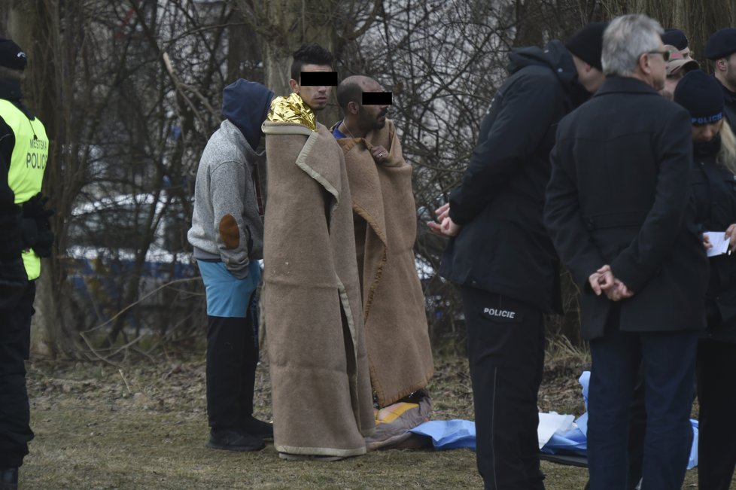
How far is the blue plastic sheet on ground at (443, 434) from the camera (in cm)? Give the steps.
Edge pixels: (410, 431), (475, 431)
Real size ≈ 32.5 cm
Size in pixels = 475 - 410 = 65 px
Focal length ≈ 2220 px
Depth = focal length × real size / size in pixels = 2220 × 32.5 / 65 = 1110.0 cm
